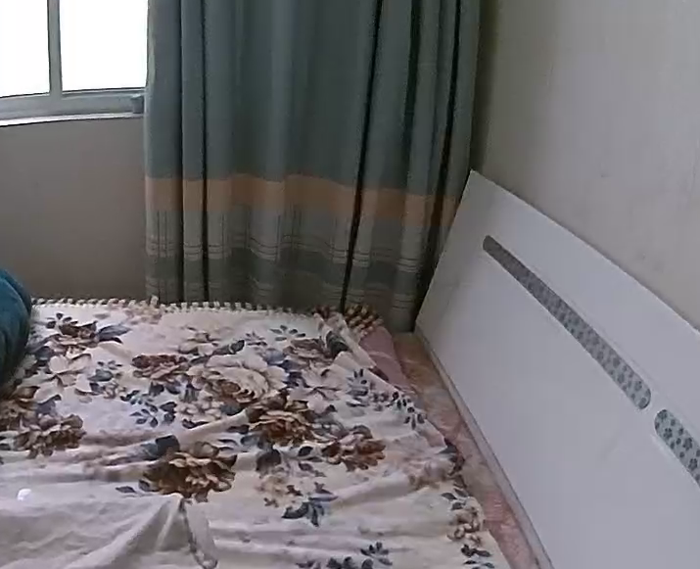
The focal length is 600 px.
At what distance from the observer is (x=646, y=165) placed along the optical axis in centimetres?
100.9

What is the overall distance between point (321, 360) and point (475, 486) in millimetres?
490

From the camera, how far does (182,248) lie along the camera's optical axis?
1.668 metres

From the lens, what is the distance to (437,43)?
1573mm

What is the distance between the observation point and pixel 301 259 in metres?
1.793

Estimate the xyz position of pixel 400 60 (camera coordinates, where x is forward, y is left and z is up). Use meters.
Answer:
(1.562, -0.163, 0.611)

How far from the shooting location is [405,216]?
1.746 metres

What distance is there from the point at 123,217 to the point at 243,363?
2.193 ft

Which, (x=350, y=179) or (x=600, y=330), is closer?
(x=600, y=330)

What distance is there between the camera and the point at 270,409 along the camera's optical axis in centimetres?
120.5

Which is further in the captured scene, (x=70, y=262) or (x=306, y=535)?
(x=70, y=262)

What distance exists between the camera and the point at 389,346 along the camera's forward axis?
61.94 inches

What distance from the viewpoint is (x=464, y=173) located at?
170.6cm

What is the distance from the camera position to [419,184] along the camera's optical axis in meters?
1.703

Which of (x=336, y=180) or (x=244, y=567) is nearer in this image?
(x=244, y=567)

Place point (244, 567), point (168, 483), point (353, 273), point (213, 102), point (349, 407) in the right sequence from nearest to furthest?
point (244, 567), point (168, 483), point (349, 407), point (213, 102), point (353, 273)

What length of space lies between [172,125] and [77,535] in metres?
1.171

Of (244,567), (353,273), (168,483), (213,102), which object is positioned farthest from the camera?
(353,273)

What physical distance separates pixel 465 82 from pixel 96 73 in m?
1.082

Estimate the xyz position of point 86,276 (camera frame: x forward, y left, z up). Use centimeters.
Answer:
(173.4, 80.6, 4.1)

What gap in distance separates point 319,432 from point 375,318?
592 mm

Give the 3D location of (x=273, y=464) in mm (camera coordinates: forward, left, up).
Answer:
(1058, 136, -329)

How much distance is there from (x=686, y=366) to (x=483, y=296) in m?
0.677
